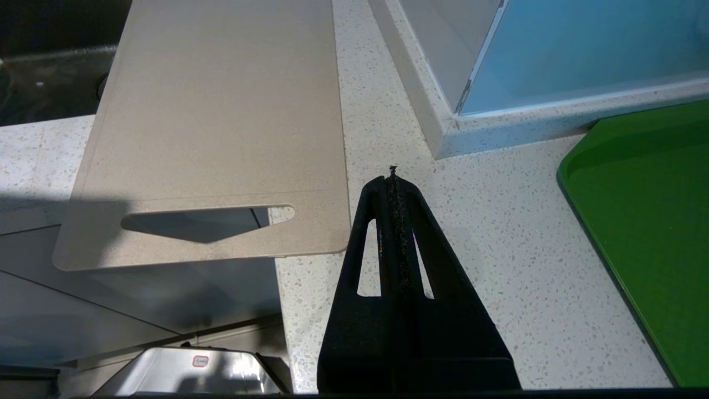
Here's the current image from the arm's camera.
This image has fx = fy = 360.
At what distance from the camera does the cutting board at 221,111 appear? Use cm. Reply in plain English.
In this image, the depth of the cutting board at 221,111 is roughly 38 centimetres.
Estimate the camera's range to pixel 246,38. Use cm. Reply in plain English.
Pixel 246,38 sits 44 centimetres from the camera.
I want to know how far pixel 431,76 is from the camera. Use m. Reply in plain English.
From where the picture was taken, pixel 431,76 is about 0.36 metres away.
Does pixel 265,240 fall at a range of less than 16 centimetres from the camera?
no
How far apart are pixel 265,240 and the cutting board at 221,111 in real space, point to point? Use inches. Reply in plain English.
A straight line from pixel 265,240 to the cutting board at 221,111 would be 6 inches long.
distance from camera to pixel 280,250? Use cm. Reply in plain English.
Looking through the camera, pixel 280,250 is about 31 centimetres away.
